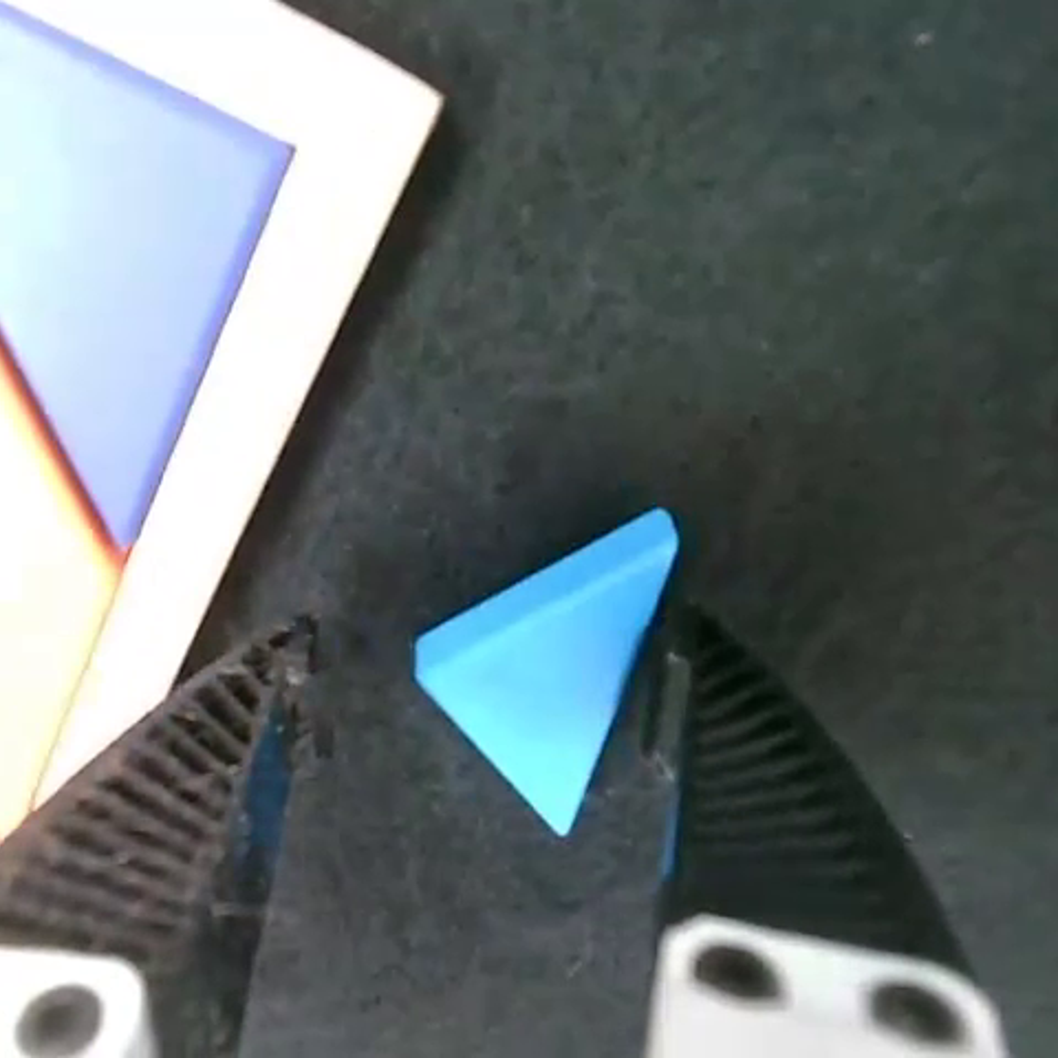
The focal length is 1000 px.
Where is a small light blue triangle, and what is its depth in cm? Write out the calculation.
Position in the image: (554, 660)
Opposite edges: (460, 614), (624, 678)
Apparent span = sqrt((624 - 460)^2 + (678 - 614)^2) = 176 px
Real span: about 2.1 cm
Depth = focal length * real span / apparent span = 1000 * 2.1 / 176 = 11.9 cm
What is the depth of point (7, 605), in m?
0.12
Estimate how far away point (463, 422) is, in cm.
11.4
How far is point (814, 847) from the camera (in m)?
0.09
